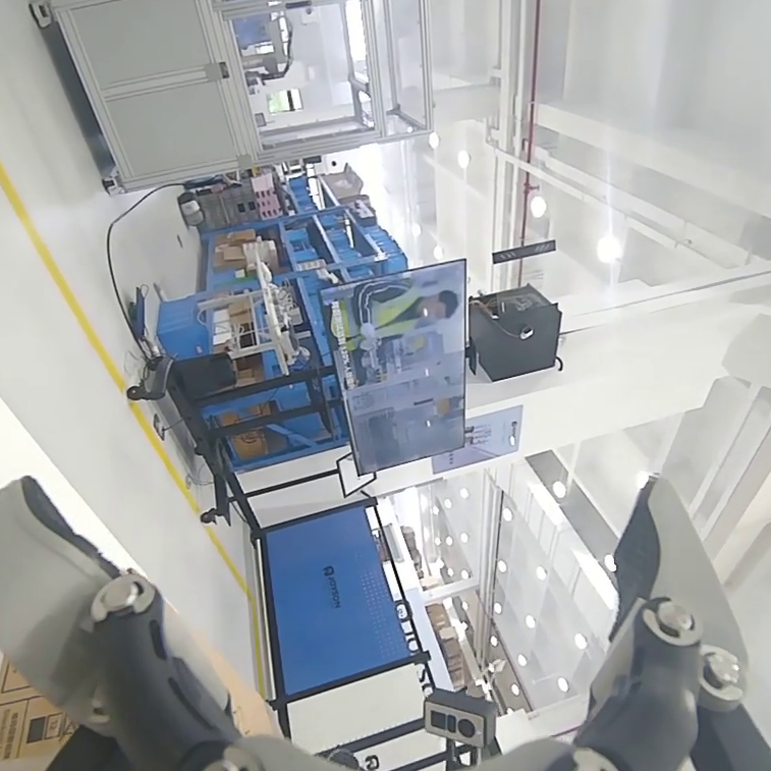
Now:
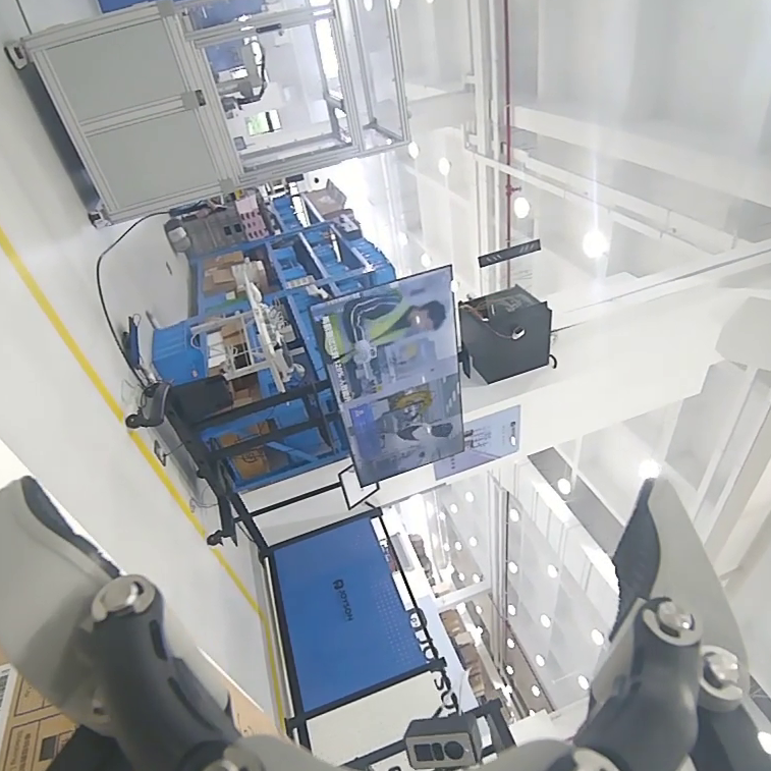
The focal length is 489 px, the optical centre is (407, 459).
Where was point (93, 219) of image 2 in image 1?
[106, 185]
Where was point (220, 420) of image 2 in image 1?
[222, 398]
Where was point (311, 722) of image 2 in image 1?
[292, 705]
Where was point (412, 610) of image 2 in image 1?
[400, 601]
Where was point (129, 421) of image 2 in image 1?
[130, 392]
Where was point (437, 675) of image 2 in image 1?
[420, 667]
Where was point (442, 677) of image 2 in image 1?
[425, 670]
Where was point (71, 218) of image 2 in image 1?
[85, 183]
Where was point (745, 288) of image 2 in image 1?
[756, 305]
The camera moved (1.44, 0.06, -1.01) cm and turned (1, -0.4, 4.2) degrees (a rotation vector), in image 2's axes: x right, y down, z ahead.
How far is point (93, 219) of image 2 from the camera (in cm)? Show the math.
Match in image 1: (106, 185)
Lens distortion: too large to triangulate
Depth by eye ≈ 282.3 cm
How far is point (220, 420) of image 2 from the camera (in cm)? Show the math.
Match in image 1: (222, 398)
Lens distortion: small
With the camera's turn undone = (222, 398) rotated by (-1, 0.4, -4.2) degrees = (223, 420)
Shift in x = 223 - 220 = 3 px, too small to triangulate
Depth by eye ≈ 287.5 cm
